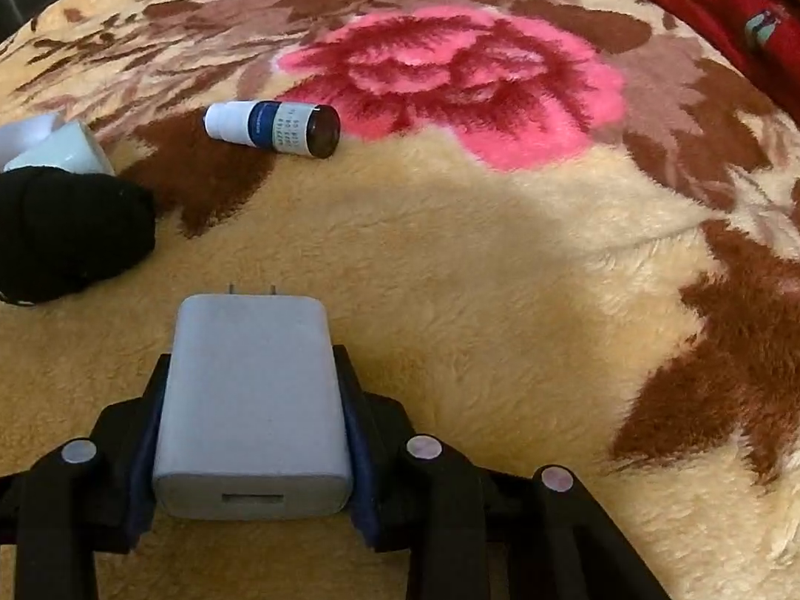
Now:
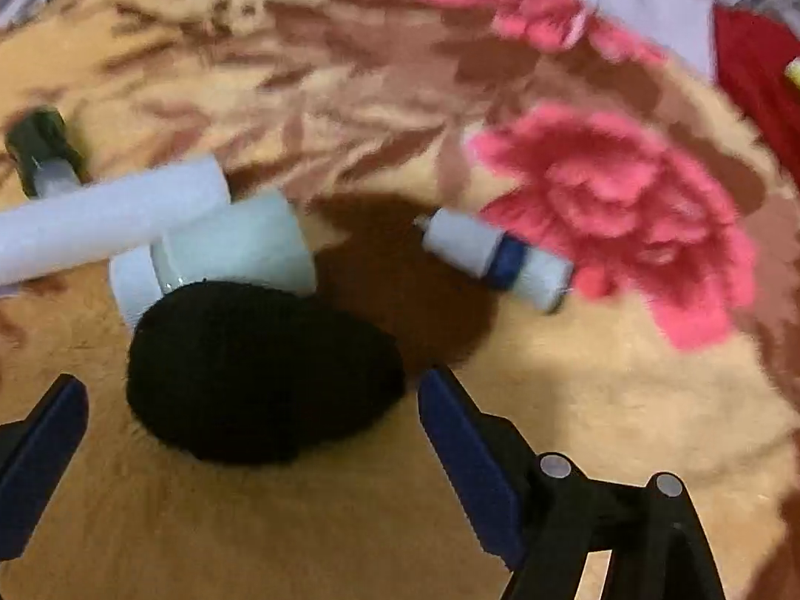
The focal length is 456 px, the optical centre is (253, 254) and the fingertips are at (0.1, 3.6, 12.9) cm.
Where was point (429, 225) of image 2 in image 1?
[205, 117]
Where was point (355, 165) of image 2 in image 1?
[171, 98]
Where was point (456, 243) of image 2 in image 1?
[224, 122]
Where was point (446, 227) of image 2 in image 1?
[215, 113]
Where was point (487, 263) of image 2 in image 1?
[248, 130]
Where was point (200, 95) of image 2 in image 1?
[75, 87]
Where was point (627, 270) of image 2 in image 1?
[429, 112]
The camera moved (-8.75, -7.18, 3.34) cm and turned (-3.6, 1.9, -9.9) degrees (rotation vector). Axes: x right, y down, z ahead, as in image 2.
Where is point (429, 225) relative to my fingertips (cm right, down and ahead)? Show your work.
Match in image 1: (205, 117)
Lens distortion: small
With the camera's turn undone = (205, 117) rotated by (3.6, -1.9, 9.9) degrees = (216, 77)
Disparity in x = 216 - 429 = -213 px
Pixels from centre = 216 - 253 = -37 px
Depth = (focal length × move right - pixels from centre × move ahead) / disparity = (456 × (-8.75) - (-37) × 3.34) / (-213) = (-3990 - (-123.58)) / (-213) = -3866.42 / (-213) = 18.2 cm
Right of the camera ≈ 7.4 cm
Down from the camera ≈ -1.2 cm
Offset = (right, down, depth) - fingertips = (7.4, -1.2, 18.2) - (0.1, 3.6, 12.9) = (7.3, -4.8, 5.3) cm
If I closed now, would that point be between the fingertips? no
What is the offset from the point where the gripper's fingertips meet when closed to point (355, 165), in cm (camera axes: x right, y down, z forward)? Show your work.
Match in image 1: (171, 98)
Lens distortion: small
With the camera's turn undone = (171, 98) rotated by (3.6, -1.9, 9.9) degrees = (185, 51)
Disparity in x = 185 - 355 = -170 px
Pixels from centre = 185 - 253 = -68 px
Depth = (focal length × move right - pixels from centre × move ahead) / disparity = (456 × (-8.75) - (-68) × 3.34) / (-170) = (-3990 - (-227.12)) / (-170) = -3762.88 / (-170) = 22.1 cm
Right of the camera ≈ 5.1 cm
Down from the camera ≈ -4.5 cm
Offset = (right, down, depth) - fingertips = (5.1, -4.5, 22.1) - (0.1, 3.6, 12.9) = (5.0, -8.1, 9.2) cm
If I closed now, would that point be between the fingertips? no
